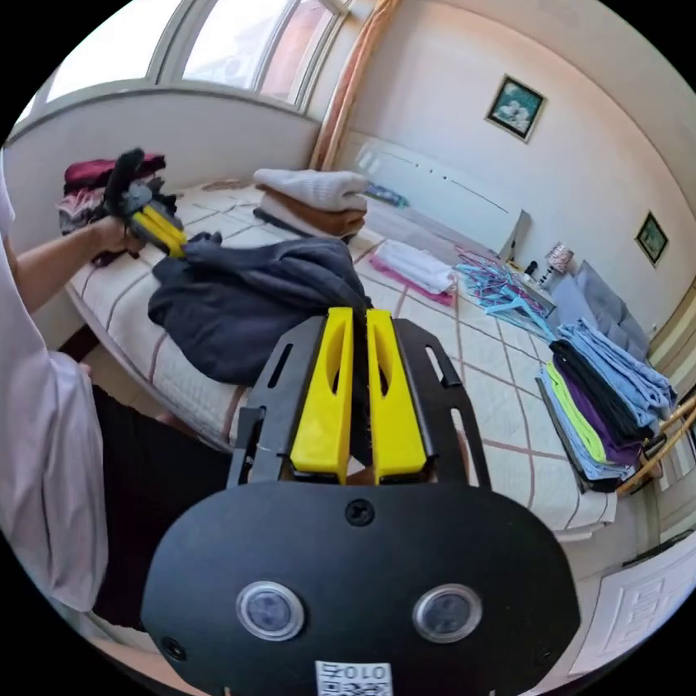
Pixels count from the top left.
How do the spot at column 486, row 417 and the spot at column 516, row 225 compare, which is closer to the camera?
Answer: The spot at column 486, row 417.
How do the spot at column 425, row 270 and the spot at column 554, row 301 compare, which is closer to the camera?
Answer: The spot at column 425, row 270.
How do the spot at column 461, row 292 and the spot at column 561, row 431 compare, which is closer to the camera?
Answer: The spot at column 561, row 431.
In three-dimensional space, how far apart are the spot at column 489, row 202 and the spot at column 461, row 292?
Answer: 1.591 meters.
